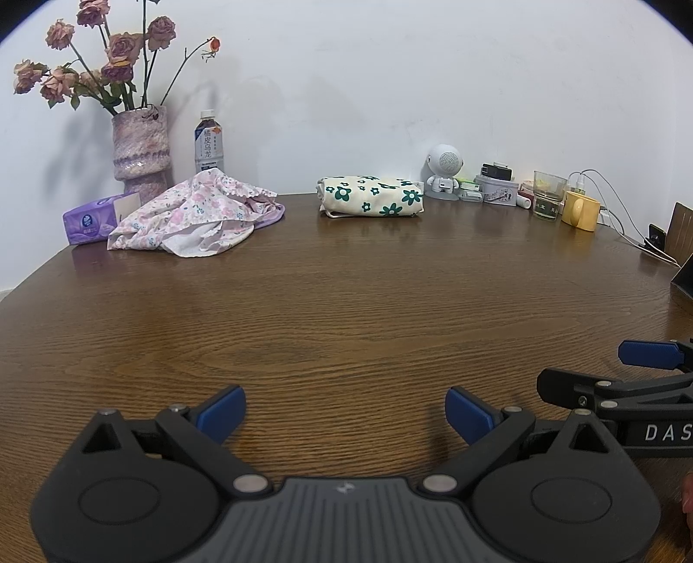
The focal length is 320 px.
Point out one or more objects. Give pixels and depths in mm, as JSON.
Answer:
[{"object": "wooden table", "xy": [347, 312], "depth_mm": 257}, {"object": "crumpled pink floral garment", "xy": [197, 217], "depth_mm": 371}, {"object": "tea bottle", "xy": [209, 143], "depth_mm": 552}, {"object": "purple tissue pack", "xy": [93, 221], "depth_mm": 422}, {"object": "white robot speaker", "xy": [443, 172], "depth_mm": 677}]

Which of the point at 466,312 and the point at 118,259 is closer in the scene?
the point at 466,312

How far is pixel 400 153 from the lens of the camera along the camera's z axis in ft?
2.281

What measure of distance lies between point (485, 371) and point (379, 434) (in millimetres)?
87

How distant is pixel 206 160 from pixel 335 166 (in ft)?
0.955

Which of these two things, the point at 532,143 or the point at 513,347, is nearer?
the point at 513,347

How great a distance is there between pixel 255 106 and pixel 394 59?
1.111ft

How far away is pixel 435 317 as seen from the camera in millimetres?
254

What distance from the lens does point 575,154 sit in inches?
28.66

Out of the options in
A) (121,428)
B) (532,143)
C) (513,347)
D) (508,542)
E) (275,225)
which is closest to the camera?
(508,542)

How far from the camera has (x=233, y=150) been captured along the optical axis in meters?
0.631

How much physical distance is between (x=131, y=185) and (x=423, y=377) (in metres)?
0.674

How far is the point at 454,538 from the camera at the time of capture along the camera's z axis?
4.4 centimetres

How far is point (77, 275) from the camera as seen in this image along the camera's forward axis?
0.330 meters

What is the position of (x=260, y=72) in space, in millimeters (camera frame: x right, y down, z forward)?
(-194, -535, 547)

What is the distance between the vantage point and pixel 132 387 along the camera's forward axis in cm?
17.3

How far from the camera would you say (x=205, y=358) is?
20.4 centimetres

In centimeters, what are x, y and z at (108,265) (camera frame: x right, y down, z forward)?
(-32.9, -6.8, 35.2)
